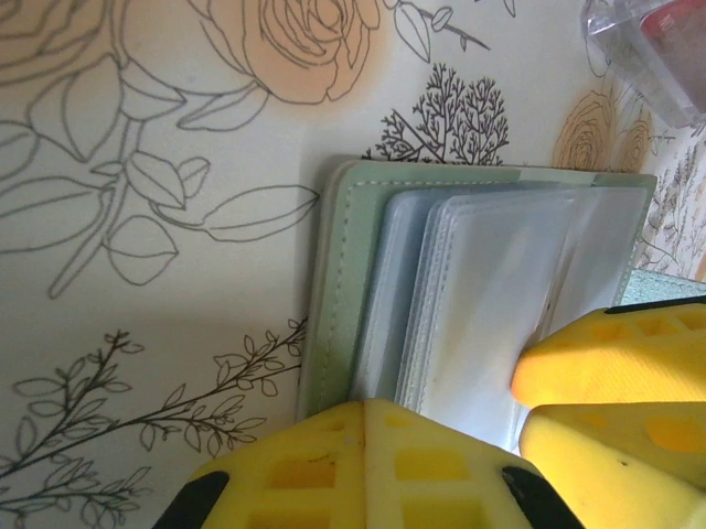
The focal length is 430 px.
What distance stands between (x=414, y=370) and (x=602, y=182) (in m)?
0.098

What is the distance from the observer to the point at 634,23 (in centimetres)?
10.7

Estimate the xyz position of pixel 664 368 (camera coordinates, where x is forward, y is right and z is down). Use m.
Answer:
(0.112, 0.081, 0.027)

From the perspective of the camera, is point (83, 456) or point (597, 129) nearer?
point (83, 456)

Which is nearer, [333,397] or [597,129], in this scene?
[333,397]

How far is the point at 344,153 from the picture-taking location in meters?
0.076

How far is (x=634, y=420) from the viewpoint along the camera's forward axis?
0.090 metres

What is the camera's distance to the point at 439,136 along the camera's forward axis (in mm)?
90

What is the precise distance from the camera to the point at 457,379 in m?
0.104

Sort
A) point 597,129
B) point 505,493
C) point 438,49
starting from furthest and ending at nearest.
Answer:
point 597,129, point 438,49, point 505,493

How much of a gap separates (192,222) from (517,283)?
8.1 centimetres

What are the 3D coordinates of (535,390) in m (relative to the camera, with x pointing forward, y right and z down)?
(0.127, 0.053, 0.037)

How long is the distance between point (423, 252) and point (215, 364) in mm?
43

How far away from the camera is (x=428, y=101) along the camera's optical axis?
8.4 centimetres

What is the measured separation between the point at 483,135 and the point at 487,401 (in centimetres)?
7.3

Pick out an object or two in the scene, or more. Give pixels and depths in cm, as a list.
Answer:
- card holder (341, 276): 8.0 cm

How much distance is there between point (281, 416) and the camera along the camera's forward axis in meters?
0.086

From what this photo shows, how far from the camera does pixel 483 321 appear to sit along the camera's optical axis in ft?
0.337
